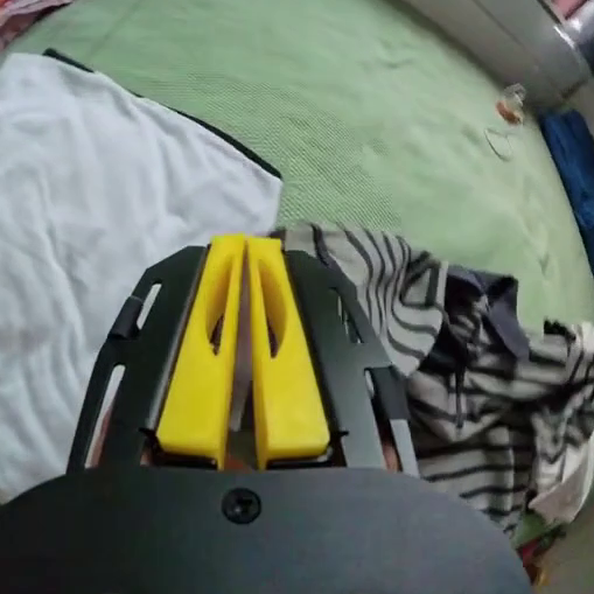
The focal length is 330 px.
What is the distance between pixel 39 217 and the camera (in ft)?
0.729

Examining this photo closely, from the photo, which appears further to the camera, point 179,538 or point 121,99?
point 121,99

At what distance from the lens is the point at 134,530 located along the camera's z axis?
0.044m

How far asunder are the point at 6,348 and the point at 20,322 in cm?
2.9

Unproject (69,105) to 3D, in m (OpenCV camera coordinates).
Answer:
(-0.218, -0.183, 0.231)

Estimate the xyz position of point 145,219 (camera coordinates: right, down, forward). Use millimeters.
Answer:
(-144, -72, 284)

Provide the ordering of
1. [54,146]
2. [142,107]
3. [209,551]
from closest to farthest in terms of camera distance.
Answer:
[209,551] → [54,146] → [142,107]

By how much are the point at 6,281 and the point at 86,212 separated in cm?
9.8

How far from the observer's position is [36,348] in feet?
0.776

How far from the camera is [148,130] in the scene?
281mm

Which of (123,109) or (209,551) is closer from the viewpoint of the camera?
(209,551)

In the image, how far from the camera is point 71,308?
253 mm

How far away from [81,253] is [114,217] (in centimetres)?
4.7

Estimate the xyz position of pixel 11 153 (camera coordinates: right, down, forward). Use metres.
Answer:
(-0.255, -0.124, 0.201)

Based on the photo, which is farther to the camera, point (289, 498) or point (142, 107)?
point (142, 107)

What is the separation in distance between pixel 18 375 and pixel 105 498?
0.287m

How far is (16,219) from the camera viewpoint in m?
0.210

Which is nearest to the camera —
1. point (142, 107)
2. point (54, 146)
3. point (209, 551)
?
point (209, 551)

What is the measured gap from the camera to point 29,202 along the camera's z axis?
216 mm

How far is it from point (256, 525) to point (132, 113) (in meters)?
0.353

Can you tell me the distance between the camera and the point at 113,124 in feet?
0.849

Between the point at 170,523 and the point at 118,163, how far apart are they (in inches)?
12.27

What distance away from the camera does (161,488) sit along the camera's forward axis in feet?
0.164
